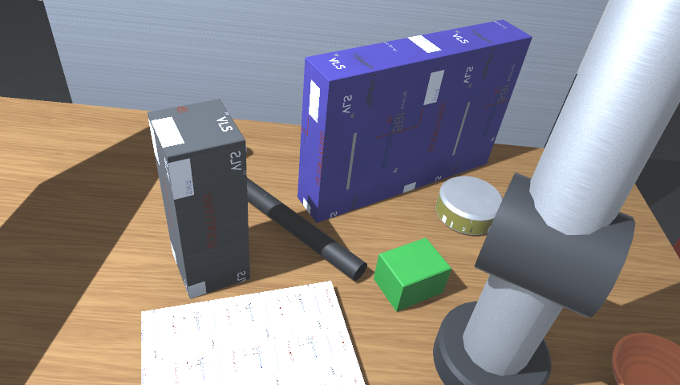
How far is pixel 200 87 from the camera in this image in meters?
1.09

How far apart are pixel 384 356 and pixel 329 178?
214 millimetres

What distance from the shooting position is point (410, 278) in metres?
0.56

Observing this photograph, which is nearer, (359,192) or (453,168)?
(359,192)

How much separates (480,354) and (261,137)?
45.9 cm

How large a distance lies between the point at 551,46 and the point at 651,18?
29.57 inches

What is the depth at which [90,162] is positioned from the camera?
0.72m

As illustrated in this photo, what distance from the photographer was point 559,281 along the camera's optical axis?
0.39 m

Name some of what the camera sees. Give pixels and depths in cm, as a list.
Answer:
- can (467, 204): 67.3 cm
- block (411, 273): 56.4 cm
- box (204, 193): 48.3 cm

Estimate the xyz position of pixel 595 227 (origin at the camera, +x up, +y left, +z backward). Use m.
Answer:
(-0.025, -0.183, -0.376)

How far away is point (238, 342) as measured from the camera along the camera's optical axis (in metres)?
0.52

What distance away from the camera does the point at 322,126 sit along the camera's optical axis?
1.892 ft

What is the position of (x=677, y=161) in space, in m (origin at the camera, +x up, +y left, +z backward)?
(0.144, -1.569, -2.442)

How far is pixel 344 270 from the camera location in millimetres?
601

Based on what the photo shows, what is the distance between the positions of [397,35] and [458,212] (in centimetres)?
47.1

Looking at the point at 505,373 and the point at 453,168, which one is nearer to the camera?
the point at 505,373

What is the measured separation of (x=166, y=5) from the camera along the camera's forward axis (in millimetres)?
976

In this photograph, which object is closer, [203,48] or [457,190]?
[457,190]
